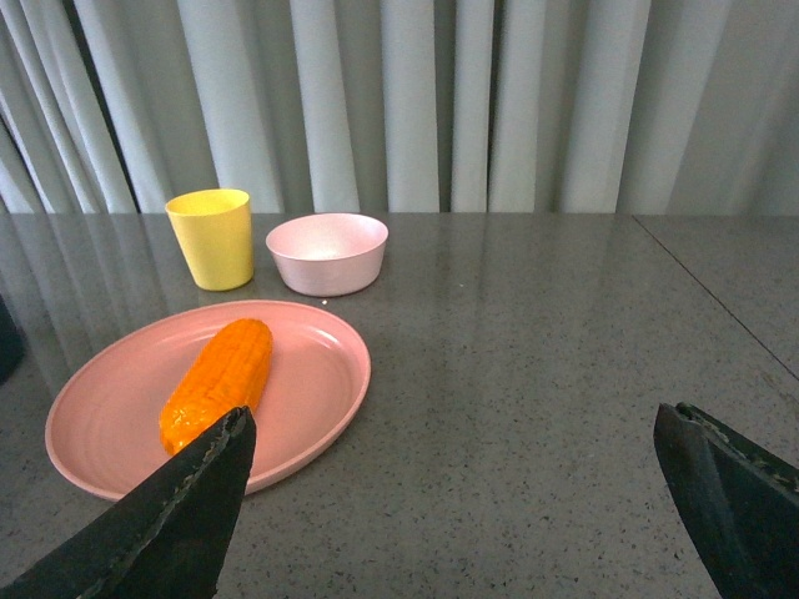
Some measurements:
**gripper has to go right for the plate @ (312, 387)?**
No

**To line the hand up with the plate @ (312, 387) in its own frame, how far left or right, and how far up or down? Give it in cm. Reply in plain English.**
The in-plane displacement from the gripper axis to the plate @ (312, 387) amounts to 7.1 centimeters left and 15.9 centimeters down.

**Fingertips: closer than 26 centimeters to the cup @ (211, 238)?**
No

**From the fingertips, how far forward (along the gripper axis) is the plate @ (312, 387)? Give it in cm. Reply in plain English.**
Depth-wise, along the approach, the plate @ (312, 387) lies in front of the fingers by 20.2 centimeters.

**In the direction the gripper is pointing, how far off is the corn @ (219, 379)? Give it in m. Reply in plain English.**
Ignoring sideways offset, the corn @ (219, 379) is ahead of the fingertips along the approach axis by 0.158 meters.

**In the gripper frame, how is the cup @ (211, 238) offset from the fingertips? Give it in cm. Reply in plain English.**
The hand-frame displacement from the fingertips to the cup @ (211, 238) is 18.4 centimeters left, 10.7 centimeters down and 35.2 centimeters forward.

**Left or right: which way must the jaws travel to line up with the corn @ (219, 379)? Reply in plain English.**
In this image, the corn @ (219, 379) sits on the gripper's left.

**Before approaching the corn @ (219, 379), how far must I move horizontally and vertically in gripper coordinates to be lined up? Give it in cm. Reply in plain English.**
To center the corn @ (219, 379) on the tool axis, the gripper moves 11.6 centimeters left and 11.7 centimeters down.

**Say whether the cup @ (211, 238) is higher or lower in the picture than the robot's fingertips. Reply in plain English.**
The cup @ (211, 238) is higher in the picture.

